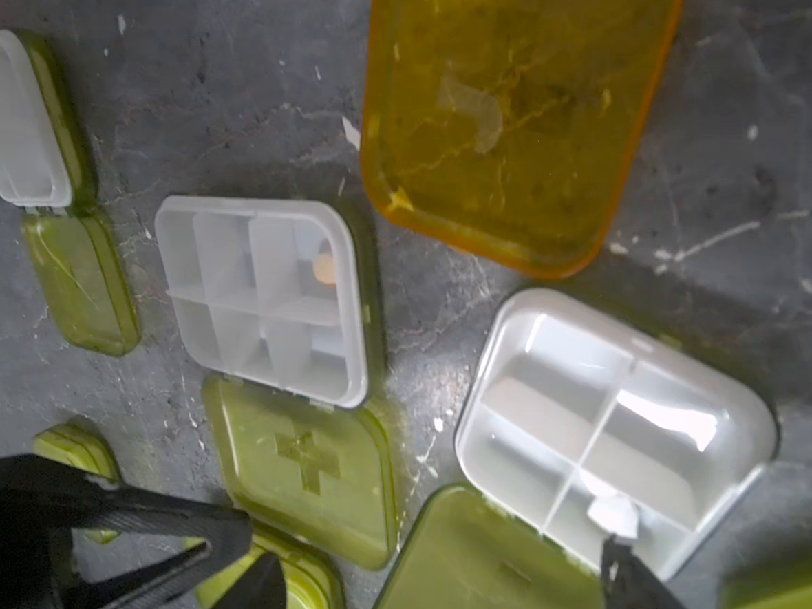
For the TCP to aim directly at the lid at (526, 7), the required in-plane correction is two centimetres right and ten centimetres up.
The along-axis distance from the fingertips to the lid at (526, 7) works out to six centimetres.
